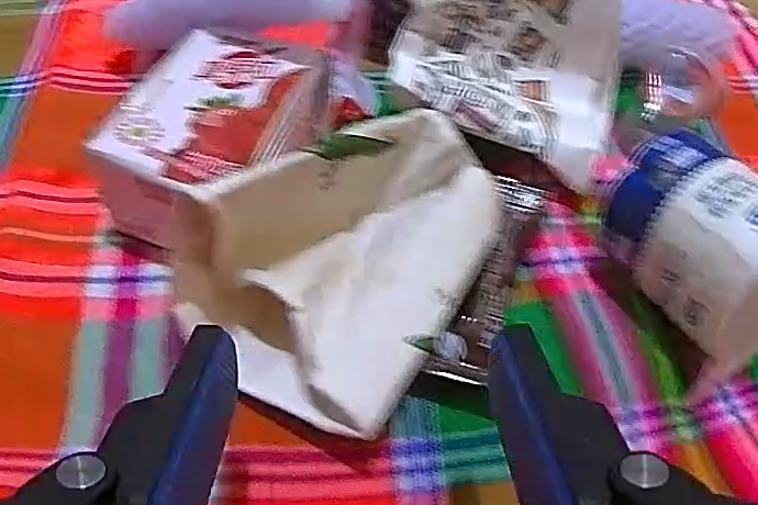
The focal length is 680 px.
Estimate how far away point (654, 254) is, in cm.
17.5
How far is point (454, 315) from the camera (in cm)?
17.1
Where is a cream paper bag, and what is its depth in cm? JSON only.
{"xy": [364, 262], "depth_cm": 17.3}
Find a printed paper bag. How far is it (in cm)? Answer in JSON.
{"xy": [509, 54], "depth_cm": 25.2}
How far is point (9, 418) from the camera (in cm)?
14.8
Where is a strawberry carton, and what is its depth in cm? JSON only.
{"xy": [212, 120], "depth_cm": 19.4}
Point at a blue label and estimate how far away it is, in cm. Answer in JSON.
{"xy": [658, 176], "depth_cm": 18.0}
